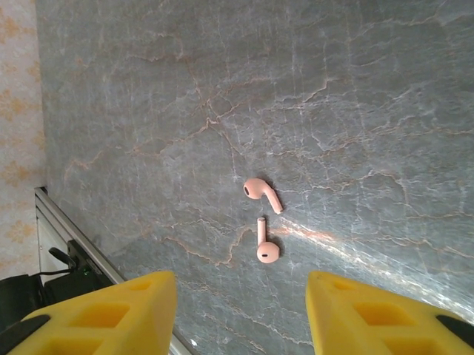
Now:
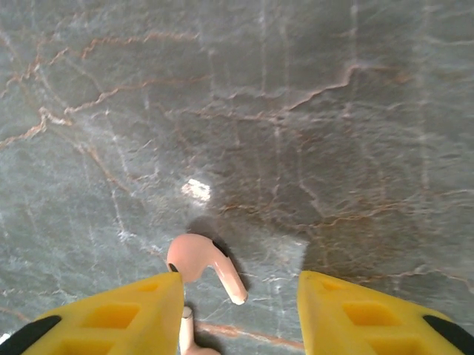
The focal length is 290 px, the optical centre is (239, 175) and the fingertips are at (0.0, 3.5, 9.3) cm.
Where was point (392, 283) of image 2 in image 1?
[359, 184]
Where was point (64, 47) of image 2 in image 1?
[220, 90]
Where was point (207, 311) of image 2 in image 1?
[272, 220]
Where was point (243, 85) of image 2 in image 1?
[287, 94]
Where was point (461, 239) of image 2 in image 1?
[384, 152]
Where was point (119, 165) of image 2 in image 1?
[236, 139]
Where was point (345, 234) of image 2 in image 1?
[334, 159]
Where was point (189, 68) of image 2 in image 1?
[266, 91]
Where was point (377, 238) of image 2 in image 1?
[348, 158]
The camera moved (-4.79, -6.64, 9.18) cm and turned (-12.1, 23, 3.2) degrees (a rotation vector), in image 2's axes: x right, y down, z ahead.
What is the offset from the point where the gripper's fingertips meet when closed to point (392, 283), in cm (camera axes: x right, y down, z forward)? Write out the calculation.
Same point in image 1: (359, 184)
Lens distortion: small
Corrected for the turn = (359, 184) rotated by (12.1, -23, -3.2) degrees = (236, 120)
Parallax in y = 120 - 283 = -163 px
Pixels from centre = 120 - 175 = -55 px
Depth = (focal length * move down - pixels from centre * move ahead) / parallax = (290 * (-6.64) - (-55) * 9.18) / (-163) = (-1925.6 - (-504.9)) / (-163) = -1420.7 / (-163) = 8.7 cm
Right of the camera = (x - centre x) * depth / focal length = (392 - 239) * 8.7 / 290 = 4.6 cm
Down from the camera = (y - centre y) * depth / focal length = (283 - 175) * 8.7 / 290 = 3.2 cm
Offset = (right, down, depth) - fingertips = (4.6, 3.2, 8.7) - (0.0, 3.5, 9.3) = (4.6, -0.3, -0.6) cm
Between the fingers? maybe
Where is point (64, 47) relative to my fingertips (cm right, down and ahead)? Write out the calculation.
Same point in image 1: (220, 90)
Lens distortion: small
Corrected for the turn = (220, 90) rotated by (12.1, -23, -3.2) degrees = (75, 6)
Parallax in y = 6 - 47 = -41 px
Pixels from centre = 6 - 175 = -169 px
Depth = (focal length * move down - pixels from centre * move ahead) / parallax = (290 * (-6.64) - (-169) * 9.18) / (-41) = (-1925.6 - (-1551.42)) / (-41) = -374.18 / (-41) = 9.1 cm
Right of the camera = (x - centre x) * depth / focal length = (64 - 239) * 9.1 / 290 = -5.5 cm
Down from the camera = (y - centre y) * depth / focal length = (47 - 175) * 9.1 / 290 = -4.0 cm
Offset = (right, down, depth) - fingertips = (-5.5, -4.0, 9.1) - (0.0, 3.5, 9.3) = (-5.5, -7.5, -0.2) cm
Between the fingers? no
